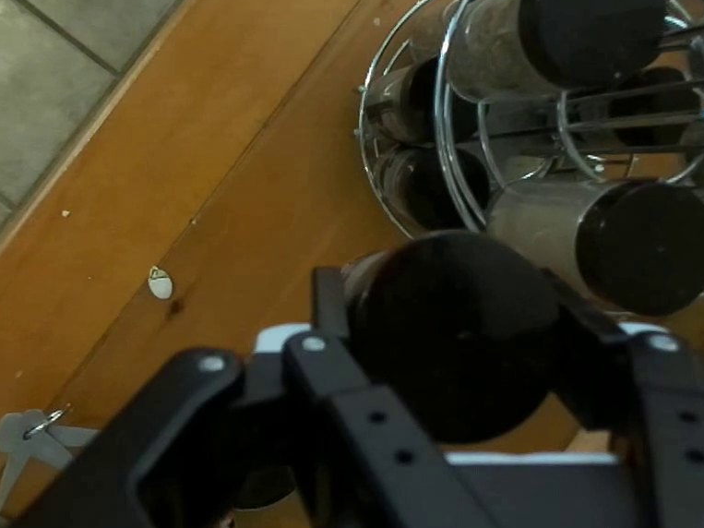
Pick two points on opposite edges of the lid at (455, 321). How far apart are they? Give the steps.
Real size ~ 4.5 cm
Edges: (386, 252), (540, 405)
Size in the image = sqrt((540 - 386)**2 + (405 - 252)**2) = 217 px
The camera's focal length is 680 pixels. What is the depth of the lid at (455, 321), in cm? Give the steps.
Distance from the camera = focal length * real size / size in the image = 680 * 4.5 / 217 = 14.1 cm
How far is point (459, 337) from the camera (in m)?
0.14
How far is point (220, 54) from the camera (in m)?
0.42
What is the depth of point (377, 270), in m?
0.14
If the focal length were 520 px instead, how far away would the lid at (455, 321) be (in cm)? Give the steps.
Distance from the camera = focal length * real size / size in the image = 520 * 4.5 / 217 = 10.8 cm
